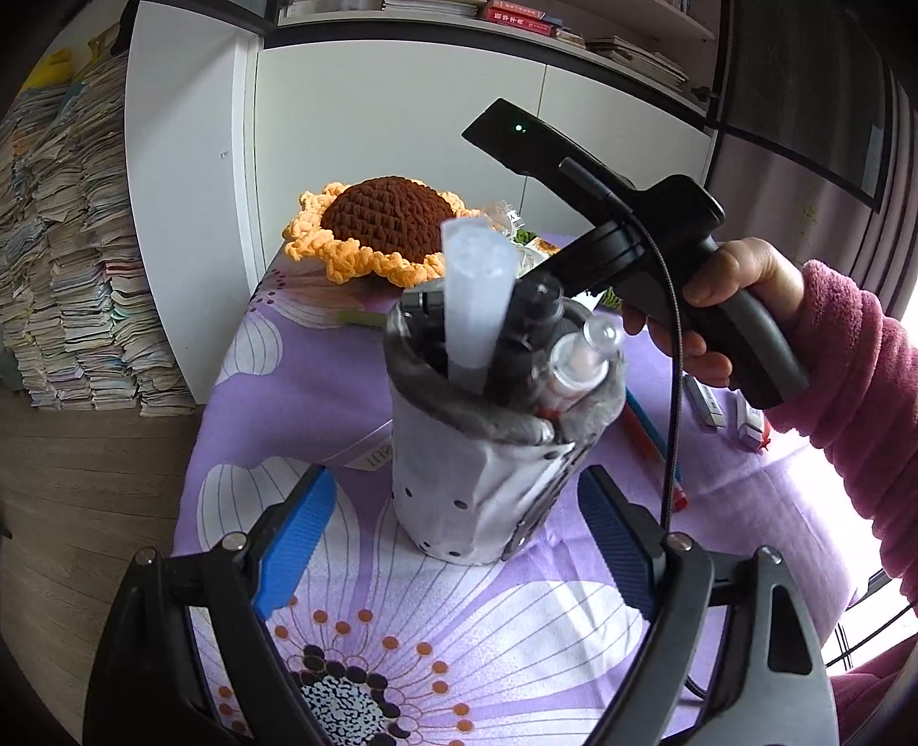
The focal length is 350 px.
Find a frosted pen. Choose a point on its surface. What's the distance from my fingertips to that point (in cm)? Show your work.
Where the fingertips would meet: pixel (460, 466), depth ≈ 13.1 cm
Frosted pen: pixel (482, 260), depth ≈ 6.1 cm
Forward = object depth − fingertip depth = 6.1 − 13.1 = -7.0 cm
Right of the fingertips ≈ 0.4 cm
Down from the fingertips ≈ -5.5 cm
Straight-line distance = √(forward² + right² + down²) = √((-7.0)² + 0.4² + (-5.5)²) = 8.9 cm
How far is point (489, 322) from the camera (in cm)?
7.1
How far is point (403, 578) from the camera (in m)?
0.13
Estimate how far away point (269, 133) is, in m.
0.44
